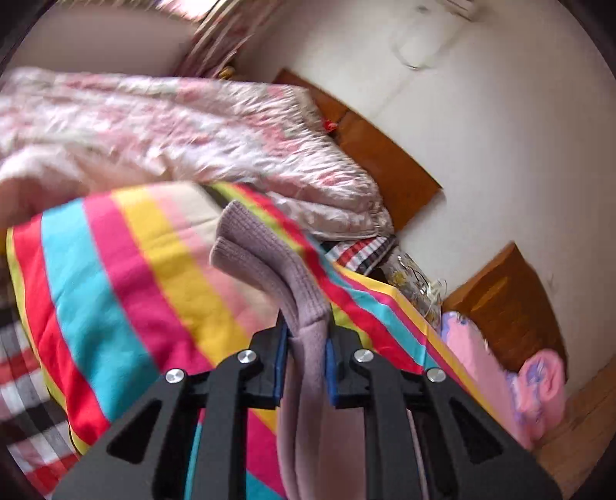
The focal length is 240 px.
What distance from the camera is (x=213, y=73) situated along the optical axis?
128.1cm

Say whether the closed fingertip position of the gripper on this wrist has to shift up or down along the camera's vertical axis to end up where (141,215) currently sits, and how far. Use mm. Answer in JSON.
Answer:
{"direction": "up", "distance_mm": 76}

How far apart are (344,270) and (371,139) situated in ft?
4.059

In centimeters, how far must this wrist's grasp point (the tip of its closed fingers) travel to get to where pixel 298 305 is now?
2.9

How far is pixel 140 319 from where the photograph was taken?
15.5 cm

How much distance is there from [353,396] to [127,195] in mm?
293

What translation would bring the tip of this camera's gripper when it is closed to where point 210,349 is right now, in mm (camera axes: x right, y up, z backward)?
(-80, -46, -48)

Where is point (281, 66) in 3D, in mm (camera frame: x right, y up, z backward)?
(-207, 1546, -1531)

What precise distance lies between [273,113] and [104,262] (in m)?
1.357

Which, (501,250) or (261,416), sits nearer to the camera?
(261,416)

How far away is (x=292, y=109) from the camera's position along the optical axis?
50.99 inches

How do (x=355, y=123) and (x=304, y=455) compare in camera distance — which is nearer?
(x=304, y=455)

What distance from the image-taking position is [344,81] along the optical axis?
1386 mm

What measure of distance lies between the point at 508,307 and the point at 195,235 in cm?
177.0

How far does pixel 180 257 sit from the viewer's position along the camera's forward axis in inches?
8.23

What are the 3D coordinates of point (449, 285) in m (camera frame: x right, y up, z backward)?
(1.013, -0.224, -1.471)

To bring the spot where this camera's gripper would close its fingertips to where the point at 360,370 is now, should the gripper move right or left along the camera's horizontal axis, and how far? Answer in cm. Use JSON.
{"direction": "right", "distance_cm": 1.8}

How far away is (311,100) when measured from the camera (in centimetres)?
137.1

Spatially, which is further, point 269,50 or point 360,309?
point 269,50

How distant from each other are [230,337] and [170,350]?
0.055m

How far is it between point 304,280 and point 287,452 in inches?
3.52

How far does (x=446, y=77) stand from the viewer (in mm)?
1061

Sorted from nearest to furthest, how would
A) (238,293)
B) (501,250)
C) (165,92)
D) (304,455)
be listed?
(304,455) → (238,293) → (165,92) → (501,250)

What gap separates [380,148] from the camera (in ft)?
4.599

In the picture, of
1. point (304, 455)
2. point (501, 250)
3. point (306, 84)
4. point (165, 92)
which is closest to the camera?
point (304, 455)

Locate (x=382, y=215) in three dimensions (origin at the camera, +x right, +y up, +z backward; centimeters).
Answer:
(45.6, 22.4, -136.8)

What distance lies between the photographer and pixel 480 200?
1.227m
